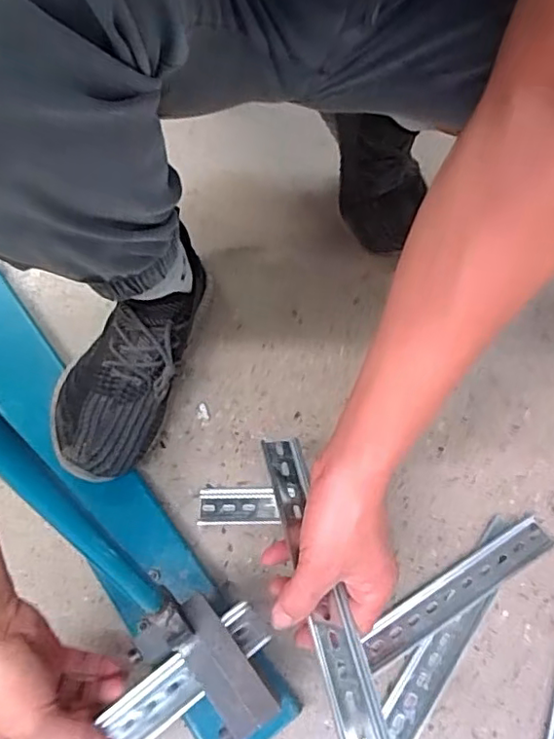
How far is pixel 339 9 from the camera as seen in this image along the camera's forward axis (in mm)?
425

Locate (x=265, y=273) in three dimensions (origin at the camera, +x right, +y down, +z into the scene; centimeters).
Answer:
(-1.5, -11.4, 69.8)

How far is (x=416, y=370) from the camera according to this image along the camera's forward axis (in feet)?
1.190

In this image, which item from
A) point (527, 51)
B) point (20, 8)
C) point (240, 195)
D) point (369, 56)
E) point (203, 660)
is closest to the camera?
point (20, 8)

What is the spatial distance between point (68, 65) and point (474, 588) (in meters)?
0.508

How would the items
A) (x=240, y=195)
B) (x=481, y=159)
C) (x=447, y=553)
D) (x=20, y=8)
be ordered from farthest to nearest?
1. (x=240, y=195)
2. (x=447, y=553)
3. (x=481, y=159)
4. (x=20, y=8)

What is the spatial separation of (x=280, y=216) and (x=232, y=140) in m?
0.126

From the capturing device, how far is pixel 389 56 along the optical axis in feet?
1.480

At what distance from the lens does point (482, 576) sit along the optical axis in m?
0.530

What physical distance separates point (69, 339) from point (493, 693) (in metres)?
0.546

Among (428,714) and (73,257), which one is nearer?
(73,257)

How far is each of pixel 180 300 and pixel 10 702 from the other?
355 millimetres

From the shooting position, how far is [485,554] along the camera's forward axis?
1.773 feet

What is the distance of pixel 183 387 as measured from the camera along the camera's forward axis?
2.064 feet

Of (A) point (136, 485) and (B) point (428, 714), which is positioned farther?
(A) point (136, 485)

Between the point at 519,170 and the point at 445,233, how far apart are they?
0.051m

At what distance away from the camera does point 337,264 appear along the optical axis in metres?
0.712

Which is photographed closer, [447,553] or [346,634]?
[346,634]

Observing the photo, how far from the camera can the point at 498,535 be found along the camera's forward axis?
0.547m

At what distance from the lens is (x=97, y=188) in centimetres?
28.4

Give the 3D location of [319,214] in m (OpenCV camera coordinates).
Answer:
(0.054, -0.197, 0.754)

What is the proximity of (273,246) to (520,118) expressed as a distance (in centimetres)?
42.7

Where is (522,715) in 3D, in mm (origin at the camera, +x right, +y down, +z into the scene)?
(207, 293, 482)
